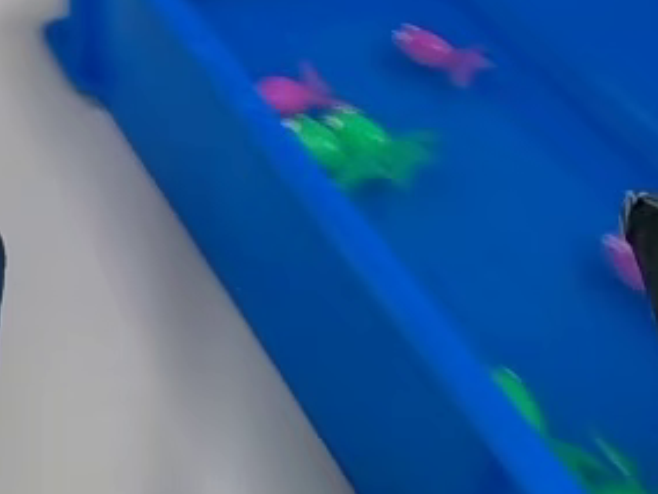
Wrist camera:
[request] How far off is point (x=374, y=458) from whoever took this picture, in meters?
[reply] The camera is 0.235 meters from point (x=374, y=458).
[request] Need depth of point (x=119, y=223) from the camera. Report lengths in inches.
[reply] Approximately 11.5 inches.
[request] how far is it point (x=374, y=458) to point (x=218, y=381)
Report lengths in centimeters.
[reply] roughly 5.3 centimeters
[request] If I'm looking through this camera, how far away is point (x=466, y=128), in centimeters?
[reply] Maybe 34.0 centimeters.
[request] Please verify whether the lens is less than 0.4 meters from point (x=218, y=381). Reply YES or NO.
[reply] YES
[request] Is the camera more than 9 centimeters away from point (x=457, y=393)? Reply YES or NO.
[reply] YES
